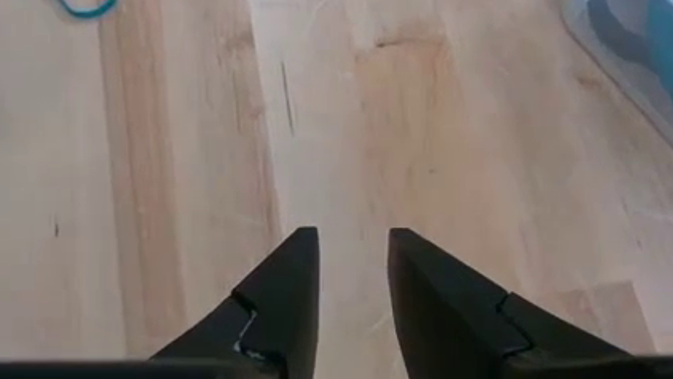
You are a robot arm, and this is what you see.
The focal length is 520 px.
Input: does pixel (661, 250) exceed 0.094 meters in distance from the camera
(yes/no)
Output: yes
